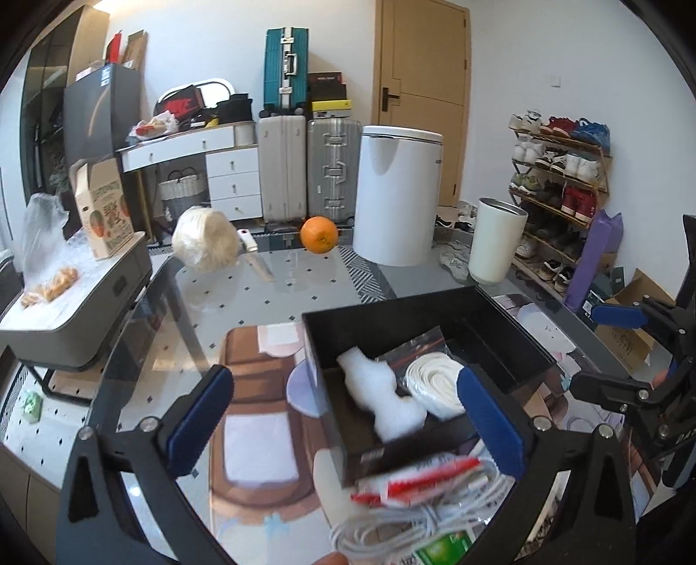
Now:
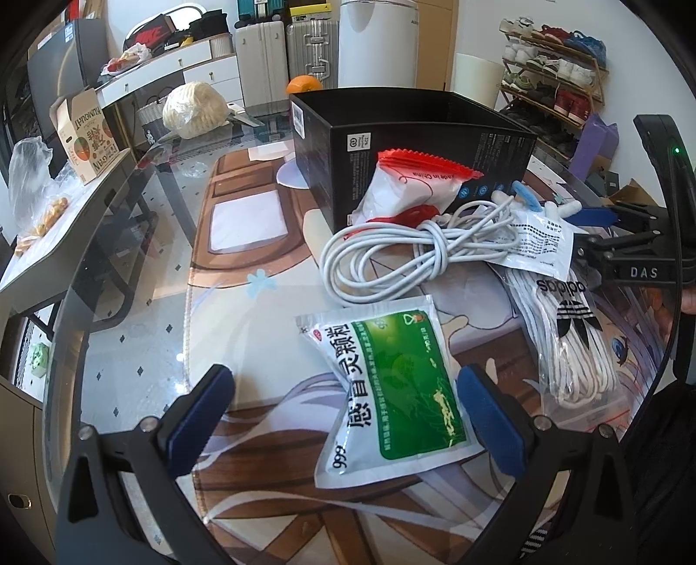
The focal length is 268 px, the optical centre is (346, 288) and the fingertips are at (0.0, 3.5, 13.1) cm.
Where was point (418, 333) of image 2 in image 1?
out of view
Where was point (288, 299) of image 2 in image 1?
[301, 544]
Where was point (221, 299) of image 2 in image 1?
[240, 534]
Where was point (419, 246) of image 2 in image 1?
[413, 520]
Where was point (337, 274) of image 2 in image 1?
[343, 541]
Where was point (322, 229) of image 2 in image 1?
[332, 479]
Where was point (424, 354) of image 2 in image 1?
out of view
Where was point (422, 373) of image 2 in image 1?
out of view
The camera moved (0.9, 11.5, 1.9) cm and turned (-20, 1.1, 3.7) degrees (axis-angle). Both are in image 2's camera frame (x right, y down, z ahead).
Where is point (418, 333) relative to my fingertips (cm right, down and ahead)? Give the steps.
In image 1: out of view, so can't triangulate
Depth ~ 11.9 cm
Right of the camera = (x - centre x) * depth / focal length = (418 - 346) * 11.9 / 268 = 3.2 cm
Down from the camera = (y - centre y) * depth / focal length = (333 - 288) * 11.9 / 268 = 2.0 cm
From the fingertips = (right, down, depth) - fingertips = (3.2, 2.0, 11.9) - (0.0, 3.5, 13.1) = (3.2, -1.5, -1.2) cm
Between the fingers? maybe
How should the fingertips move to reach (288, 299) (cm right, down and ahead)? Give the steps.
In image 1: (301, 544)
Lens distortion: too large to triangulate
Depth ~ 14.2 cm
Right of the camera = (x - centre x) * depth / focal length = (288 - 346) * 14.2 / 268 = -3.1 cm
Down from the camera = (y - centre y) * depth / focal length = (299 - 288) * 14.2 / 268 = 0.6 cm
From the fingertips = (right, down, depth) - fingertips = (-3.1, 0.6, 14.2) - (0.0, 3.5, 13.1) = (-3.1, -2.9, 1.1) cm
Between the fingers? no
